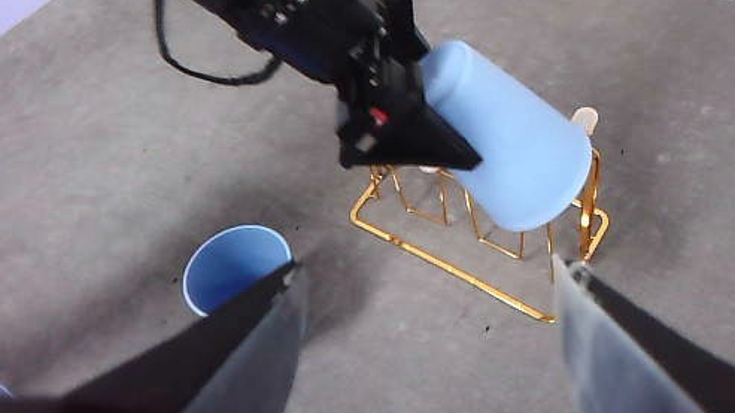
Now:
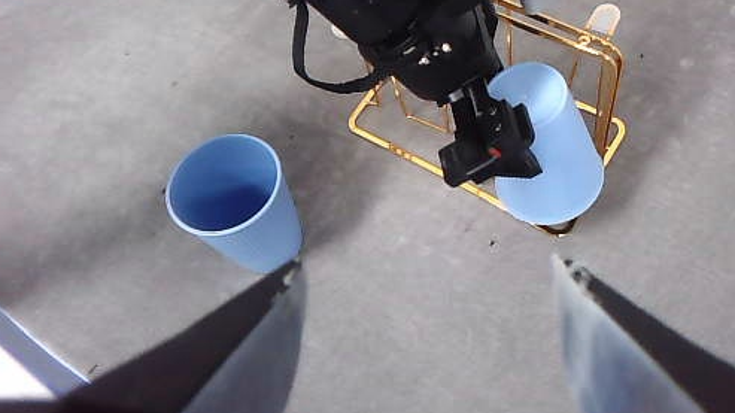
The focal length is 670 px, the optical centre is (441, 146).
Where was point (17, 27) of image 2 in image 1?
[40, 126]
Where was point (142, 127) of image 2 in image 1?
[156, 219]
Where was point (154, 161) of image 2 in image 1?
[166, 252]
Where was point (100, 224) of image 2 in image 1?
[113, 313]
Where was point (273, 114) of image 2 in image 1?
[281, 206]
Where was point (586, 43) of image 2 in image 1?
hidden
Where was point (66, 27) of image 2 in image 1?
[87, 126]
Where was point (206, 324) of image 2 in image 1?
on the gripper
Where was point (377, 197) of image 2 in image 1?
[378, 285]
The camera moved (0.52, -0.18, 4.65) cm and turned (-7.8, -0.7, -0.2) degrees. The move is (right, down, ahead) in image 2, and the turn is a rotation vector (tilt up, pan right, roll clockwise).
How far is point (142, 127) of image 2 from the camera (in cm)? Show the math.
In image 1: (156, 219)
Lens distortion: small
With the camera's turn undone = (156, 219) rotated by (7.8, 0.7, 0.2) degrees = (167, 126)
Shift in x = 167 − 142 = 25 px
Pixels from centre = 167 − 441 = -274 px
Depth = (focal length × move right − pixels from centre × move ahead) / shift = (670 × 0.52 − (-274) × 4.65) / 25 = (348.4 − (-1274.1)) / 25 = 1622.5 / 25 = 64.9 cm
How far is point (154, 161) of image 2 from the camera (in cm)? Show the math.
In image 1: (166, 252)
Lens distortion: small
With the camera's turn undone = (166, 252) rotated by (7.8, 0.7, 0.2) degrees = (179, 159)
Shift in x = 179 − 154 = 25 px
Pixels from centre = 179 − 441 = -262 px
Depth = (focal length × move right − pixels from centre × move ahead) / shift = (670 × 0.52 − (-262) × 4.65) / 25 = (348.4 − (-1218.3)) / 25 = 1566.7 / 25 = 62.7 cm
